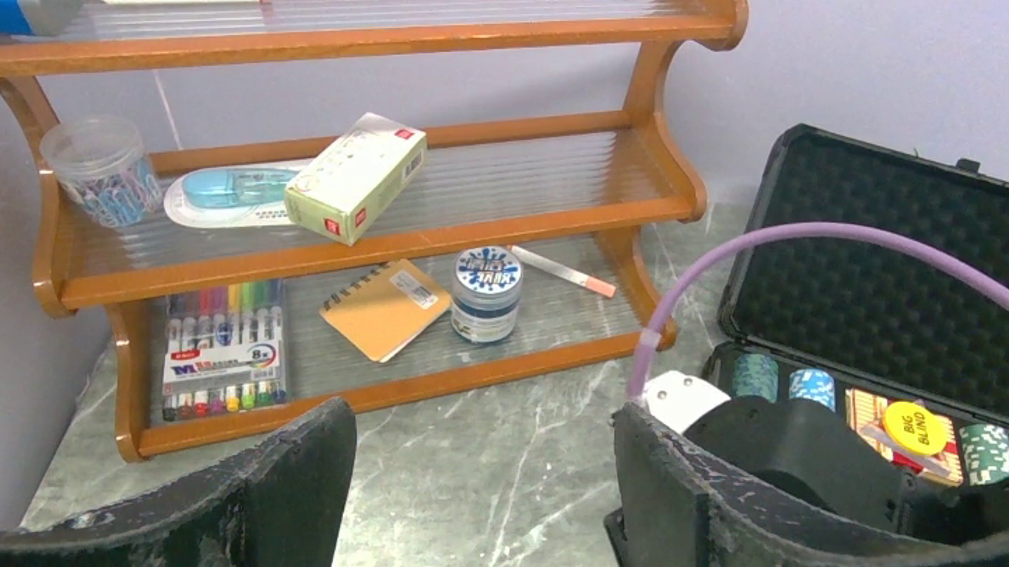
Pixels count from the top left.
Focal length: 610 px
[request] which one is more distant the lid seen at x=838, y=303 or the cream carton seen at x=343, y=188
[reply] lid
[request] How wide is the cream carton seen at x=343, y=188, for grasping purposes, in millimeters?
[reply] 62
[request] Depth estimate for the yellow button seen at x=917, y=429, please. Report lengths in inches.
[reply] 19.6
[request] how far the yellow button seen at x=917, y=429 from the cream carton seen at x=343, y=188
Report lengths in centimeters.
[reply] 49.8
